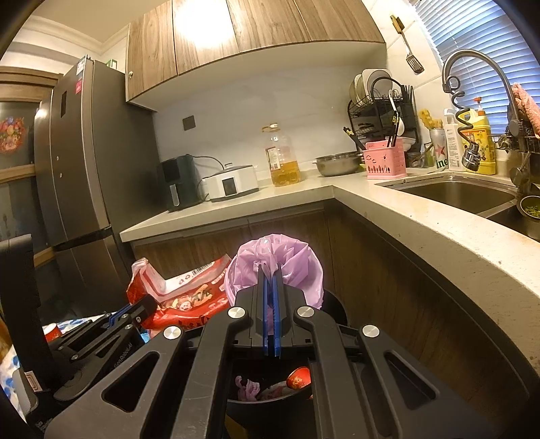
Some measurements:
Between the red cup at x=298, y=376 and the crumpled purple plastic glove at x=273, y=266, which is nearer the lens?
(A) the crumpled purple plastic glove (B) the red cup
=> A
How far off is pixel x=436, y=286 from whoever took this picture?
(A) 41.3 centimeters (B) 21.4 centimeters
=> B
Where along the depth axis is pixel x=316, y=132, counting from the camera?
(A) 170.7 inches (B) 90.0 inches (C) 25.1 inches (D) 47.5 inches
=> D
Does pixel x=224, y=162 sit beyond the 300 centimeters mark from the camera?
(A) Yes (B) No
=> B
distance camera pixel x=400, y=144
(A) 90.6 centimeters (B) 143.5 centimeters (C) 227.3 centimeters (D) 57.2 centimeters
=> D
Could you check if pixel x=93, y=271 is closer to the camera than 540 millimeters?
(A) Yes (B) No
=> B
